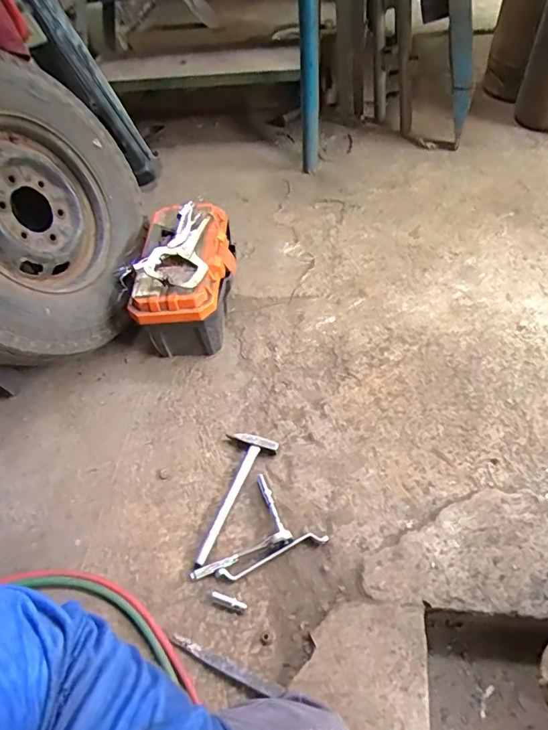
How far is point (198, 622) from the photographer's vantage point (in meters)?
0.86

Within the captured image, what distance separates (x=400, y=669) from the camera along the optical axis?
776 mm

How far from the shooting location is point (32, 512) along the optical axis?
3.322 ft

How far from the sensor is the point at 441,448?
3.334 ft

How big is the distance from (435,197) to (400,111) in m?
0.52

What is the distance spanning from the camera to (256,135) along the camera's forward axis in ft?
6.93

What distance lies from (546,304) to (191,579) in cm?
106.2

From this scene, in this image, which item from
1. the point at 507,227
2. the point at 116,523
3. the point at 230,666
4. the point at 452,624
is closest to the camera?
the point at 230,666

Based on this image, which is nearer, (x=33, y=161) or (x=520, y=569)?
(x=520, y=569)

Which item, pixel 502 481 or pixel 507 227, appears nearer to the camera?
pixel 502 481

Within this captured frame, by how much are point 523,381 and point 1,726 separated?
3.629ft

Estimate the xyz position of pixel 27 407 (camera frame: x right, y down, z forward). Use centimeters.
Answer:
(-60.8, 10.5, 120.9)

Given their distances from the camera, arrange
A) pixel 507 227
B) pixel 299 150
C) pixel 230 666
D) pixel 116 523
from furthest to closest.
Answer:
1. pixel 299 150
2. pixel 507 227
3. pixel 116 523
4. pixel 230 666

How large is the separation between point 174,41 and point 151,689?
252.8 centimetres

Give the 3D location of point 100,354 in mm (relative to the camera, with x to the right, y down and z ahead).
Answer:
(-446, -27, 1260)

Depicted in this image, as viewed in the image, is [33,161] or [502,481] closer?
[502,481]

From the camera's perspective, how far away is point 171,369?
1241mm

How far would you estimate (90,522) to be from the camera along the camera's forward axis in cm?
98.6

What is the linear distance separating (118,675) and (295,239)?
4.415 ft

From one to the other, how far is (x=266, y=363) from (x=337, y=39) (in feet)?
4.91

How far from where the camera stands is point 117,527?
0.98 meters

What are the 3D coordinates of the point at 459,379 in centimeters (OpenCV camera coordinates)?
(42.7, 3.3, 112.5)

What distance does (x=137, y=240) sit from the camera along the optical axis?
4.219 feet
